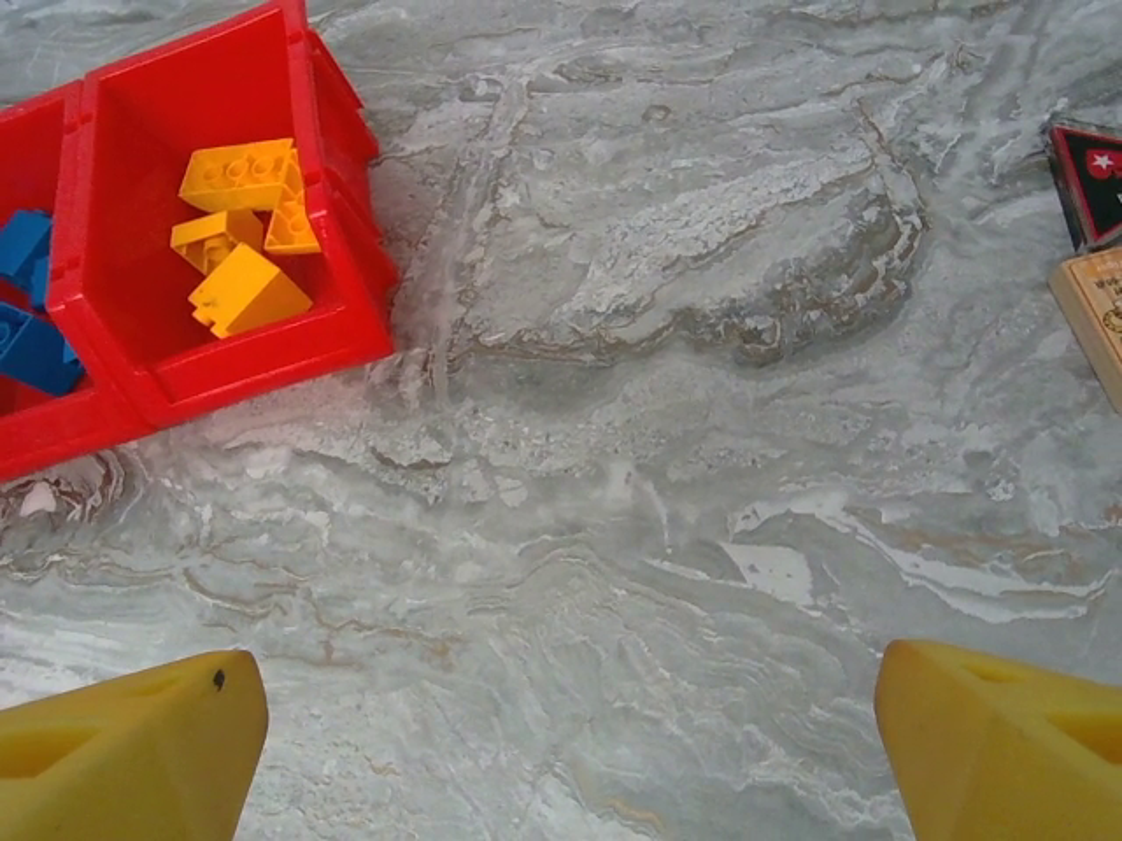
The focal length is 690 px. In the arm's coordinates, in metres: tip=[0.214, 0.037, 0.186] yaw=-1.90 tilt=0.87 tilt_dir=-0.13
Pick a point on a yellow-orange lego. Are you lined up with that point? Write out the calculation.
Yellow-orange lego: pixel (248, 293)
Going straight down, the gripper lands at: (681, 698)
Offset right in the picture ≈ -0.184 m
Offset up in the picture ≈ 0.180 m
Picture right, in the arm's axes = (cos(yaw), sin(yaw)) = (cos(-1.90), sin(-1.90)) = (-0.323, -0.946)
Picture up, in the arm's axes = (-sin(yaw), cos(yaw)) = (0.946, -0.323)
Move = offset right × picture right + offset up × picture up = -0.184 × (-0.323, -0.946) + 0.180 × (0.946, -0.323) = (0.230, 0.116) m
Target = tip + move = (0.214, 0.037) + (0.230, 0.116) = (0.444, 0.153) m
Length of the move = √(0.230² + 0.116²) = 0.258 m
Lined up (within 0.02 m)? 0.258 ≥ 0.02, so no
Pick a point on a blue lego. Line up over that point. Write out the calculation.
Blue lego: pixel (32, 342)
Going straight down, the gripper lands at: (681, 698)
Offset right in the picture ≈ -0.302 m
Offset up in the picture ≈ 0.169 m
Picture right, in the arm's axes = (cos(yaw), sin(yaw)) = (cos(-1.90), sin(-1.90)) = (-0.323, -0.946)
Picture up, in the arm's axes = (-sin(yaw), cos(yaw)) = (0.946, -0.323)
Move = offset right × picture right + offset up × picture up = -0.302 × (-0.323, -0.946) + 0.169 × (0.946, -0.323) = (0.257, 0.231) m
Target = tip + move = (0.214, 0.037) + (0.257, 0.231) = (0.471, 0.268) m
Length of the move = √(0.257² + 0.231²) = 0.346 m
Already lined up (within 0.02 m)? 0.346 ≥ 0.02, so no
